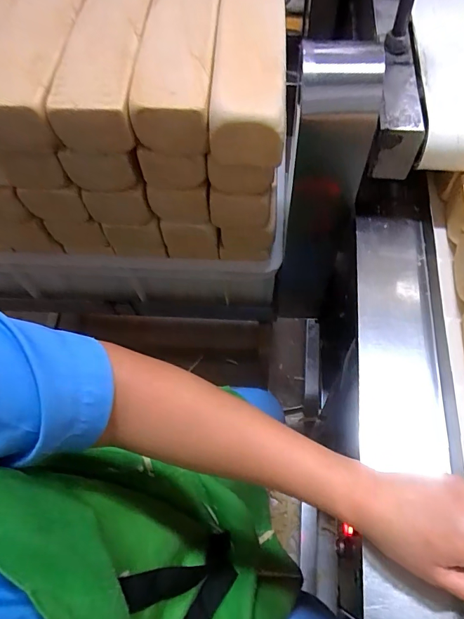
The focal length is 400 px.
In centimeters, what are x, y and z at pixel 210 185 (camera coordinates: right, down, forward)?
(-2.3, -14.3, 49.4)

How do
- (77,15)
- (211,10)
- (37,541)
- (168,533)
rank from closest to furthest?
(37,541) < (168,533) < (77,15) < (211,10)

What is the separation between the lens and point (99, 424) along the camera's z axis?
291mm

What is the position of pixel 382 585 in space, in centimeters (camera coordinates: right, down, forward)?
(11.9, 21.7, 28.2)

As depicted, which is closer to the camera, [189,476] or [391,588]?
[391,588]

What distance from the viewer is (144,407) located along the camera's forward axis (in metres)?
0.303

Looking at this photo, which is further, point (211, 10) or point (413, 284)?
point (211, 10)

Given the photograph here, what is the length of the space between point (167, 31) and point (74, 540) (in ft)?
1.697

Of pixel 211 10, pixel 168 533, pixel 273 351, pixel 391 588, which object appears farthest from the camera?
pixel 273 351

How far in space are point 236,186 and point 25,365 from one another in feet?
1.042

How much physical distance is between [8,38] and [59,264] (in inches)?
10.64

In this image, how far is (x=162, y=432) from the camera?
0.302 metres

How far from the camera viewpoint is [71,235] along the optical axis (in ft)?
1.962

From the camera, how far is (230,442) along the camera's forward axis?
299 millimetres

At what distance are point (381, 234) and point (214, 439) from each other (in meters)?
0.315

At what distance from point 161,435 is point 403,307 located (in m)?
0.287

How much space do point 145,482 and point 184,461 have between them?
0.642ft

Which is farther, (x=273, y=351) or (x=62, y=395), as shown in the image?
(x=273, y=351)

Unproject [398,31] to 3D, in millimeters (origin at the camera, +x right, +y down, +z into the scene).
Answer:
(194, -314, 479)

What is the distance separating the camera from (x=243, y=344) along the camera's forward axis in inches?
53.45

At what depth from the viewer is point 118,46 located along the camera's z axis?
45.0 cm

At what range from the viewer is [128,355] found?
1.075ft

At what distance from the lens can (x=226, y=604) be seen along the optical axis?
45.0 centimetres
